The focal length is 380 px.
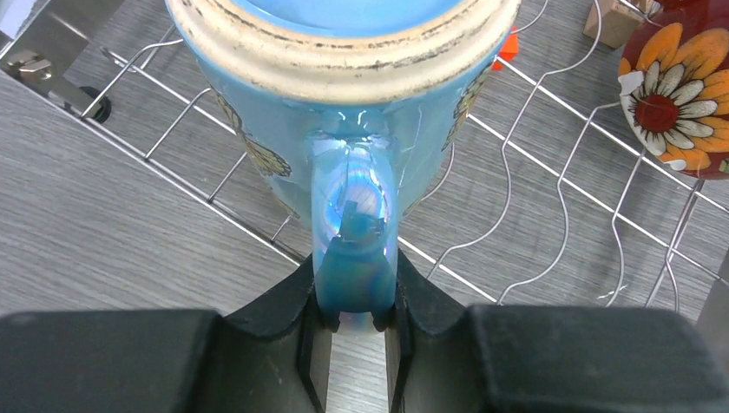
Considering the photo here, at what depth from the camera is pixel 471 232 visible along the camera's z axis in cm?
25.2

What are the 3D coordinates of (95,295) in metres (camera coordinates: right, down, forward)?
(-0.161, 0.053, 0.221)

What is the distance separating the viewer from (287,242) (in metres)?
0.237

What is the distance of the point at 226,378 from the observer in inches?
1.59

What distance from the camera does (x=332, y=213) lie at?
8.5 centimetres

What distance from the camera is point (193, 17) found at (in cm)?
7.7

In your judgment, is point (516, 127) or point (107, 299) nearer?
point (107, 299)

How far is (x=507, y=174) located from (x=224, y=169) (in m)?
0.190

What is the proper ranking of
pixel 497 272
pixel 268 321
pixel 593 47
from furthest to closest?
1. pixel 593 47
2. pixel 497 272
3. pixel 268 321

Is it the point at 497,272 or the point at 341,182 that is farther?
the point at 497,272

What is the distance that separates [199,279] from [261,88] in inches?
7.27

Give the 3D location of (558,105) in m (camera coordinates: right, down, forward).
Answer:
(0.141, -0.074, 0.272)

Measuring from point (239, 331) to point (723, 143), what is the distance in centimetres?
24.7

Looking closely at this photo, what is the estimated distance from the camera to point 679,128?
196 millimetres

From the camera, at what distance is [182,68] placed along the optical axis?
0.802ft

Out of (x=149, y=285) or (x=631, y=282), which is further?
(x=631, y=282)

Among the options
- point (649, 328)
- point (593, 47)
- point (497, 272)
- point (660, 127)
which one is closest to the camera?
point (649, 328)

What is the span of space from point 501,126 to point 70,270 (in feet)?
0.958

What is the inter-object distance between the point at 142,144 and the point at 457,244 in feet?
0.698

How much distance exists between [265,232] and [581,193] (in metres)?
0.220

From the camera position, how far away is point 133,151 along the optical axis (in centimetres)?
23.4

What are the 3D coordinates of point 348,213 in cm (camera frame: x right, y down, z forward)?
(-0.4, 0.2, 8.4)

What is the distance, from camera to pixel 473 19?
0.249ft
